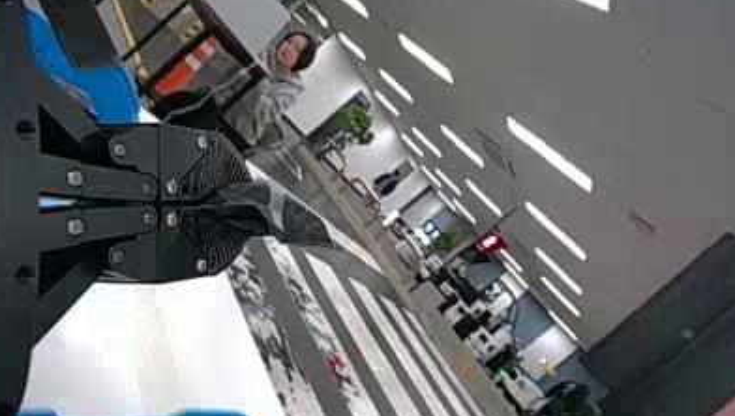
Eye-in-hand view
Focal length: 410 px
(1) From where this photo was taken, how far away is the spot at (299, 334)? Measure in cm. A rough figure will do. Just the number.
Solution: 265
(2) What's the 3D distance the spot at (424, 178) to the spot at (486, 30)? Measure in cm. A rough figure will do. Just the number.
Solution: 498
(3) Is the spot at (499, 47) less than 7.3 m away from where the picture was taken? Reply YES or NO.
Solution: YES
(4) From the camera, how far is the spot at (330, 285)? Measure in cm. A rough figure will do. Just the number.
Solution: 401
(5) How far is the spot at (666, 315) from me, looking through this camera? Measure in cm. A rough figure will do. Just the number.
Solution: 134
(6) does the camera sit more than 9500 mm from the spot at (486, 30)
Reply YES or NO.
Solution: NO
